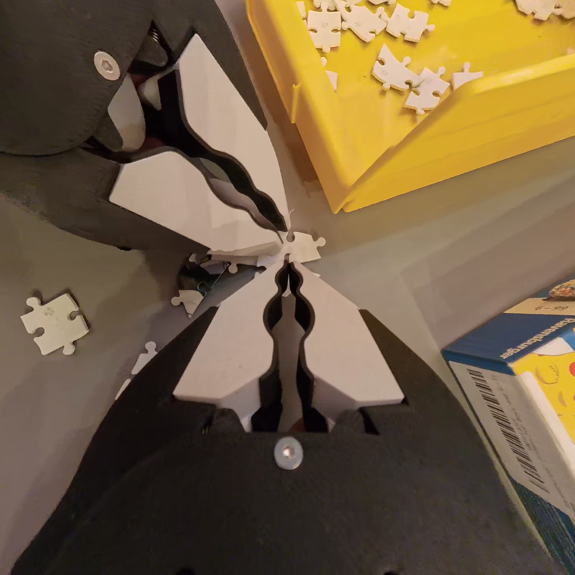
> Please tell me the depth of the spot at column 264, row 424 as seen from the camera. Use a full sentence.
From where the picture was taken, the spot at column 264, row 424 is about 14.3 cm away.
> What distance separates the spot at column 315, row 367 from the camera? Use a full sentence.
From the viewpoint of this photo, the spot at column 315, row 367 is 7.2 cm away.
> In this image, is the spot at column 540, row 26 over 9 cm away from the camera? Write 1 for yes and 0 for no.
1
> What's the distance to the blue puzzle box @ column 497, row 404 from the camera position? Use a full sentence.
From where the picture was taken, the blue puzzle box @ column 497, row 404 is about 13.0 cm away.
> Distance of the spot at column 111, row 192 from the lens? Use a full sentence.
The depth of the spot at column 111, row 192 is 7.7 cm.
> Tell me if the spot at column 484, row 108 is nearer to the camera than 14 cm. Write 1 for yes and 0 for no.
1
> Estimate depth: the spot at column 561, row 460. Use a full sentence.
Seen from the camera, the spot at column 561, row 460 lies at a depth of 10.7 cm.
